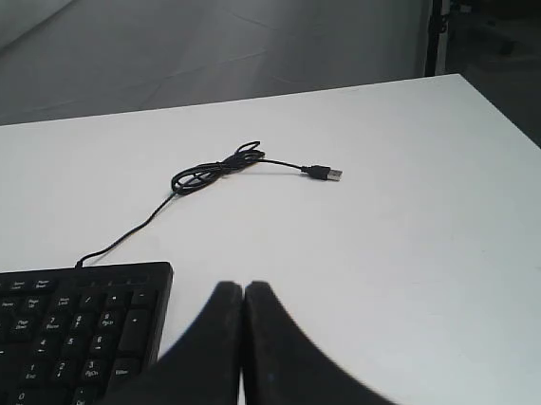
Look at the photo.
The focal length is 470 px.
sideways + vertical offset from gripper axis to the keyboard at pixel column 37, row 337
Go 13.3 centimetres to the left and 11.8 centimetres down.
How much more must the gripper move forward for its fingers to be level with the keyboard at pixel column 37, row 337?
16.7 centimetres forward.
